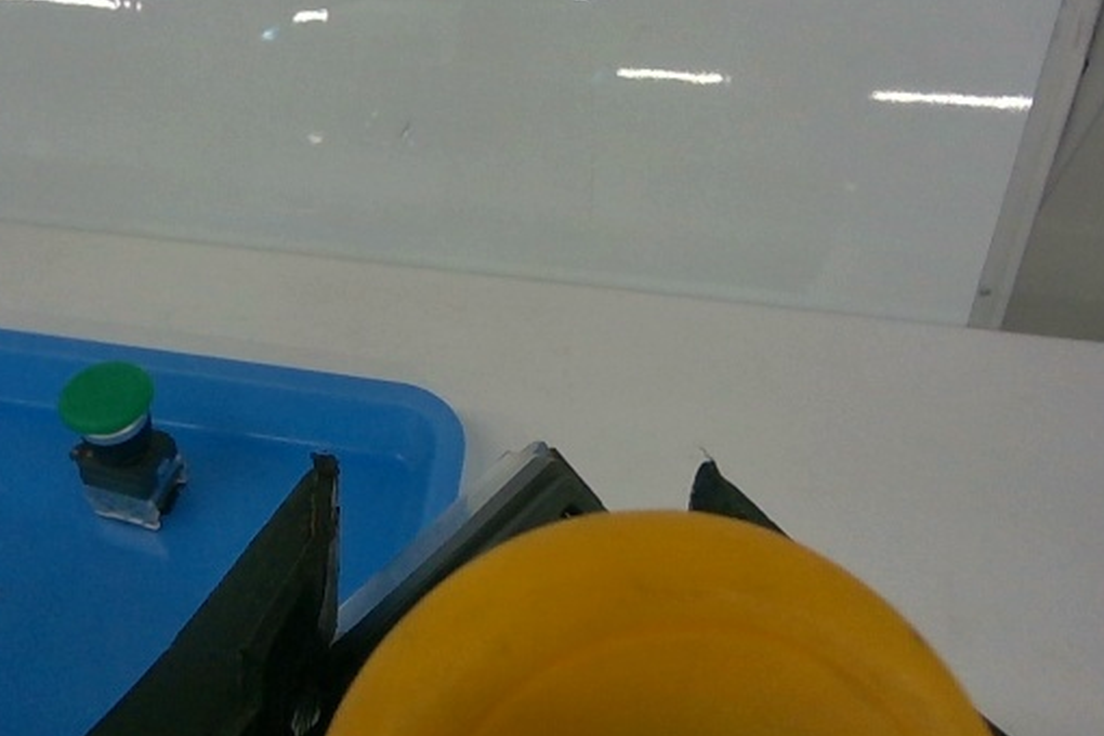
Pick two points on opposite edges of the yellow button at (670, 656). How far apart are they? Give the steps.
Physical size ≈ 4.7 cm
Opposite edges: (369, 656), (938, 656)
Size in pixels = 938 − 369 = 569 px
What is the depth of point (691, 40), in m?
0.500
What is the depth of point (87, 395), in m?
0.358
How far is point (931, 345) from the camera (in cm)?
50.7
